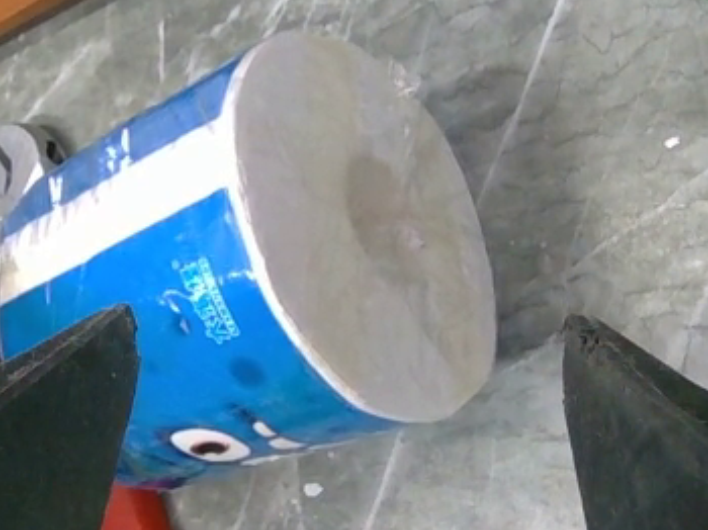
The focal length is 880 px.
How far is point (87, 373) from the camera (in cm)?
12.6
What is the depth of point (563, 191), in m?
0.266
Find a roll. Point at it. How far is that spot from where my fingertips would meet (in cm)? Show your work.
Where the fingertips would meet: pixel (341, 329), depth: about 14.9 cm
Roll: pixel (261, 217), depth: about 19.4 cm
Forward = object depth - fingertip depth = 19.4 - 14.9 = 4.5 cm
Right of the fingertips: about -1.9 cm
Down from the fingertips: about -1.9 cm
Straight-line distance = sqrt(forward^2 + right^2 + down^2) = sqrt(4.5^2 + (-1.9)^2 + (-1.9)^2) = 5.2 cm
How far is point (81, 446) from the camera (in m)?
0.123
